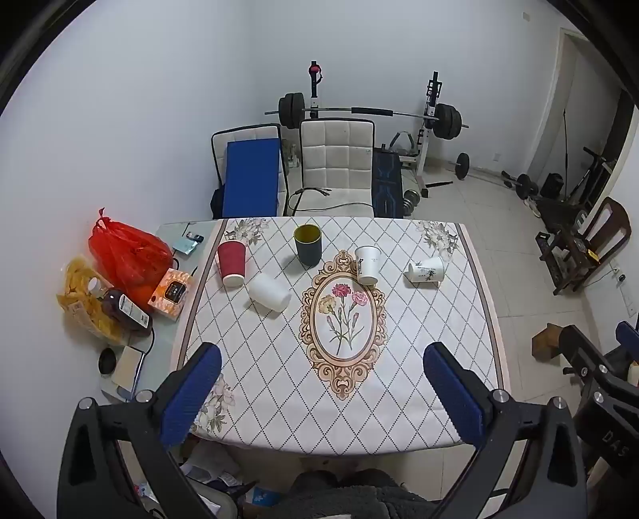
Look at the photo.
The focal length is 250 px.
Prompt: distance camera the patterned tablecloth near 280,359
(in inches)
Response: 21.2 inches.

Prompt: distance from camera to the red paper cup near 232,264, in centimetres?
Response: 62.7 centimetres.

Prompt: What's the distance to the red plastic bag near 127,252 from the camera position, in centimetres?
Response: 54.2 centimetres.

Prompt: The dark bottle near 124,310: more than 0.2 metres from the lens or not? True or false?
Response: True.

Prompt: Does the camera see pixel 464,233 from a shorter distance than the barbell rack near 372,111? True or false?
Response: True.

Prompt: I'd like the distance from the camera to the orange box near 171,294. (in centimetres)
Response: 58.8 centimetres.

